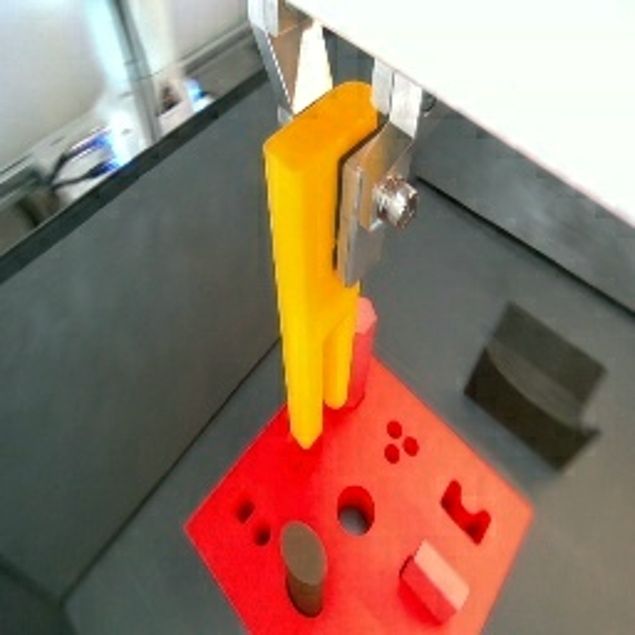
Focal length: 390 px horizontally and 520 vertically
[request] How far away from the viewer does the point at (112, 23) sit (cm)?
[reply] Approximately 46.8 cm.
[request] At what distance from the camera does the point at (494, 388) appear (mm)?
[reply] It's about 428 mm away.
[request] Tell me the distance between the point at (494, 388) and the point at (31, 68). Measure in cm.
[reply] Somewhere around 81.1 cm.
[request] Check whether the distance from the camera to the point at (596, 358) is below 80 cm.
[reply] Yes
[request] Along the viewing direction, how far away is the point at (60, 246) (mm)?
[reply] 364 mm.
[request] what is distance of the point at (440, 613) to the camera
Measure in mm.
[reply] 304 mm or so.
